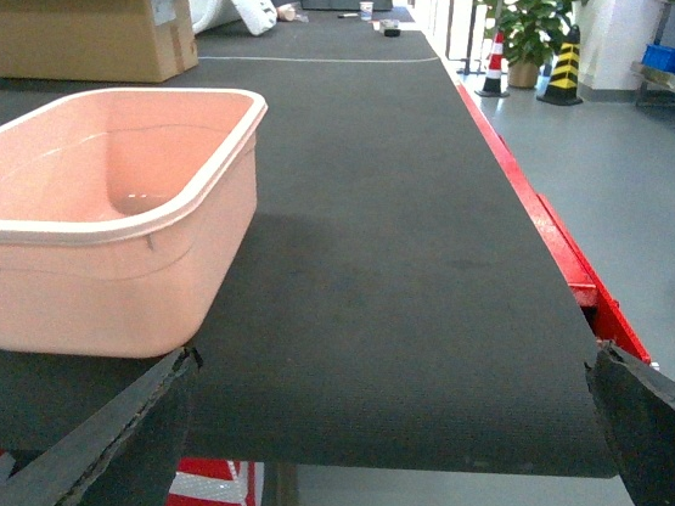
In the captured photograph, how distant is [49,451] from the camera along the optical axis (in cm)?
7.4

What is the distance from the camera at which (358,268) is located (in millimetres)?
528

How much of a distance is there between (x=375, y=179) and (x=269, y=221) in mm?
199

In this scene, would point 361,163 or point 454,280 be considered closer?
point 454,280

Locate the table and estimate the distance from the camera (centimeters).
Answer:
(388, 229), 60.3 centimeters

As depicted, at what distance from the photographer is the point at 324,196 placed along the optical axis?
68.7 cm

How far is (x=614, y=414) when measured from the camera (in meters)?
0.090

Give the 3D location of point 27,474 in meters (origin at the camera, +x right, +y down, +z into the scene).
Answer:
(-0.044, 0.032, 0.070)

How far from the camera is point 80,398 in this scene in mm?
391

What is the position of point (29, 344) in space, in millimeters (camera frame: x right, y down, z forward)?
(-247, 74, 394)

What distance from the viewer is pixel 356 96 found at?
1.158 metres

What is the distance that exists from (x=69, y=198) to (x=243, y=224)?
20.0cm

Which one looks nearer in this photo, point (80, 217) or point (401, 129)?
point (80, 217)

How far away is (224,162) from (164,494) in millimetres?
327

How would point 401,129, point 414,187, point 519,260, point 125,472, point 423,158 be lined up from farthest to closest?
point 401,129 > point 423,158 > point 414,187 > point 519,260 > point 125,472

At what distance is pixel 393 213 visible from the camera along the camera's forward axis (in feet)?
2.099

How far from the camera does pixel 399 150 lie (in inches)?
33.38

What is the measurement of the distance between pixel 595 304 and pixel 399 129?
0.550 meters
